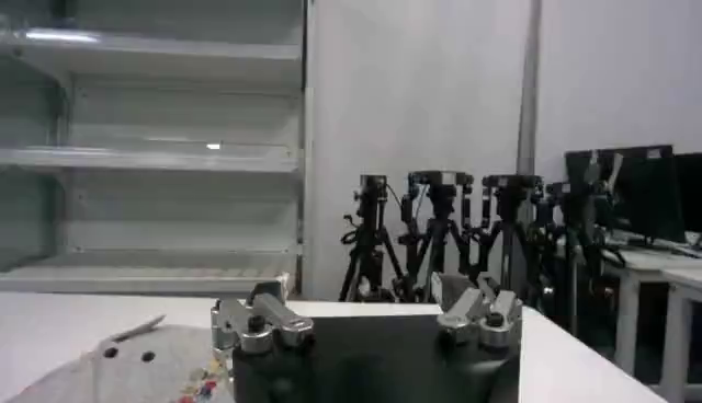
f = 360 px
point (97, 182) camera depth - 1.38 metres
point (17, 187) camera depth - 1.19 metres
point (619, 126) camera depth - 1.84 metres
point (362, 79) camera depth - 1.69 metres
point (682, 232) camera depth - 1.27 metres
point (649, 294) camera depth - 1.31 metres
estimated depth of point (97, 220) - 1.39 metres
